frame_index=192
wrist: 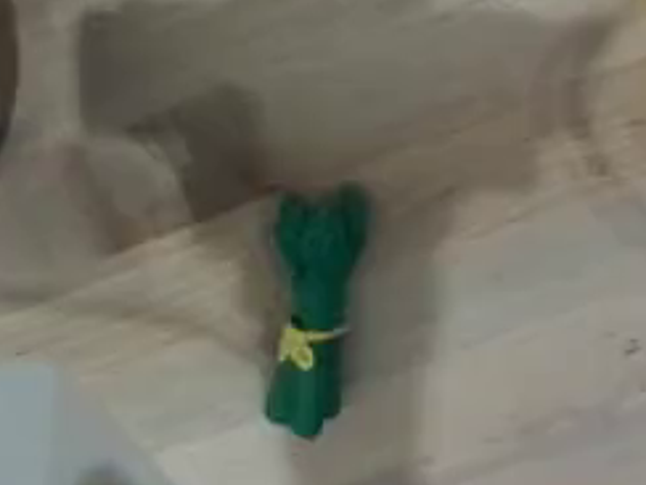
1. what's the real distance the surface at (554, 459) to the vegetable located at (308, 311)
~13.0 cm
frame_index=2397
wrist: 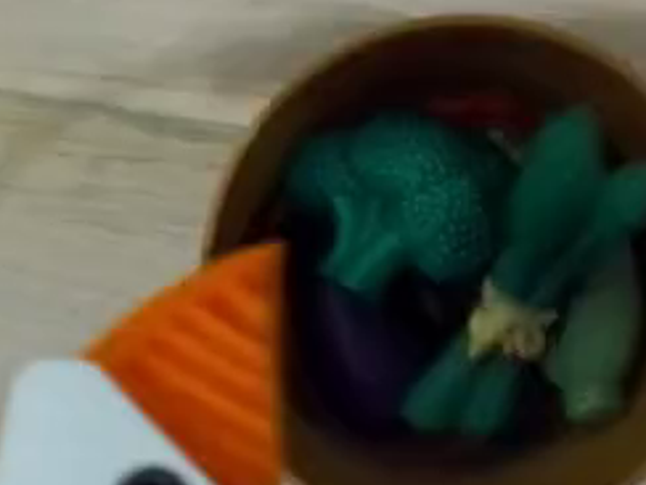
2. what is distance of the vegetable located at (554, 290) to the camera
Its depth is about 29.6 cm.
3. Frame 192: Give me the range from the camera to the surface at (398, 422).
39.6 cm.
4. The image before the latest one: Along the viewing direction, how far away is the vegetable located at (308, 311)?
36.3 cm from the camera.
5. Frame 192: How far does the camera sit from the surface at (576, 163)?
It's 37.7 cm away.
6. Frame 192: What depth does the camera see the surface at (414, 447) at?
Roughly 40.0 cm from the viewpoint.
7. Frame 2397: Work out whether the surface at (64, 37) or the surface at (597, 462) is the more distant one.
The surface at (64, 37).
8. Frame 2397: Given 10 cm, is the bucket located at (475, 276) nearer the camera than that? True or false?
False.
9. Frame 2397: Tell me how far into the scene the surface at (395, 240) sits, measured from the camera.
Roughly 29.4 cm from the viewpoint.
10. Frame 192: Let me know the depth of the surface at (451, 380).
The camera is 39.4 cm from the surface at (451, 380).
